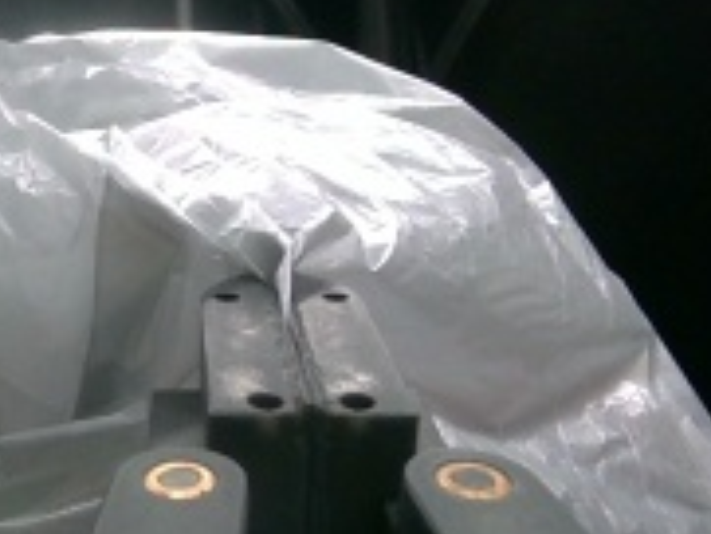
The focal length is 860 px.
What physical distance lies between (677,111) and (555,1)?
12.17 inches

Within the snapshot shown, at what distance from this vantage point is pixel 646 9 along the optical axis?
4.773 ft

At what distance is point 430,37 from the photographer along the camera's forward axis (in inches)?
69.32

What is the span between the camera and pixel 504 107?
1635 mm

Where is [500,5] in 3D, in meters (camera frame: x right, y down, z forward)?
(0.254, -0.477, 1.659)

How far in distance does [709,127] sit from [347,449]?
1.398 m

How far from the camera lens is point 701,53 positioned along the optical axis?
138.7 centimetres

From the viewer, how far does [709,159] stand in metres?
1.369

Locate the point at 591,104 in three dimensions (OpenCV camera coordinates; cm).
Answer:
(37.6, -26.7, 151.4)

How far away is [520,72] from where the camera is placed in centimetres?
161.2

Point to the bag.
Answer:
[25,300]

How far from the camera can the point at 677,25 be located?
4.644ft

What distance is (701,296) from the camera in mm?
1358
